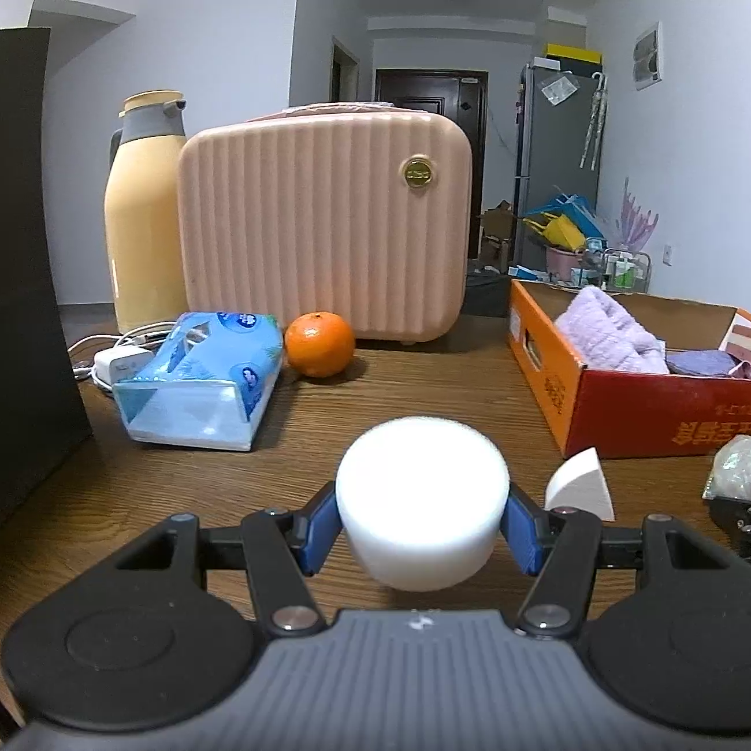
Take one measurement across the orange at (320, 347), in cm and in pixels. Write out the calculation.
Real span: about 5.9 cm
Opposite edges: (320, 311), (320, 378)
Apparent span = 378 - 311 = 67 px
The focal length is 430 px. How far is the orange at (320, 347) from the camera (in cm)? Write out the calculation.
Depth = focal length * real span / apparent span = 430 * 5.9 / 67 = 37.9 cm
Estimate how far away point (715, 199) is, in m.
1.199
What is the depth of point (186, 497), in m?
0.233
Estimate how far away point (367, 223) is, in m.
0.379
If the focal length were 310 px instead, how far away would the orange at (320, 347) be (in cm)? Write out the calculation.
Depth = focal length * real span / apparent span = 310 * 5.9 / 67 = 27.3 cm
